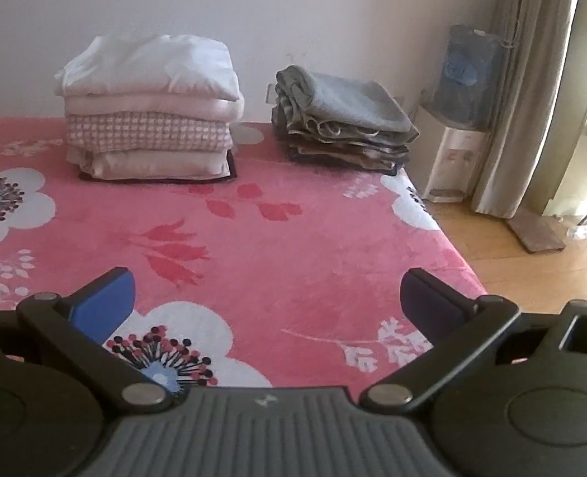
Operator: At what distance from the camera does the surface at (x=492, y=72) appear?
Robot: around 1.48 meters
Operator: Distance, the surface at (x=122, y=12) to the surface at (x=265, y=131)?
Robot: around 0.91 meters
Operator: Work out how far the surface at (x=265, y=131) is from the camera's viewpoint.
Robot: around 0.94 meters
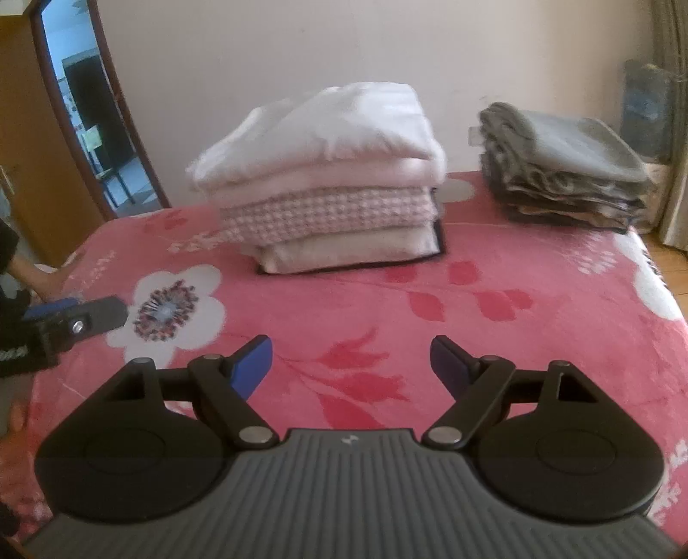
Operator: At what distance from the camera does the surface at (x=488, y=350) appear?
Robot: around 0.33 meters
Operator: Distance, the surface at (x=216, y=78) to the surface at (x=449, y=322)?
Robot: around 1.41 meters
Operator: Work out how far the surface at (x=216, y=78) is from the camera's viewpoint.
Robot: around 1.17 meters
